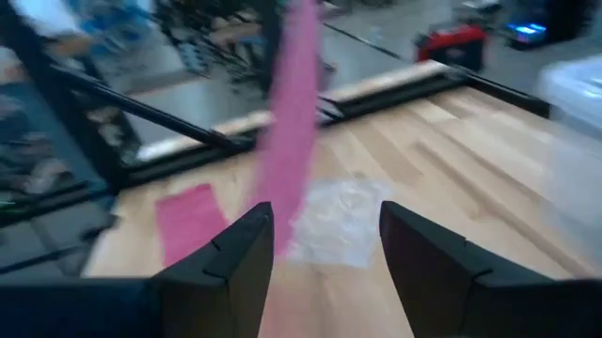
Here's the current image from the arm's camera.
In camera coordinates, the spot at pixel (x=419, y=254) has a depth of 7.9 cm.
The spot at pixel (x=214, y=89) is at a depth of 359.7 cm.
Out of the spot at pixel (x=451, y=86) and the spot at pixel (x=157, y=51), the one further from the camera is the spot at pixel (x=157, y=51).
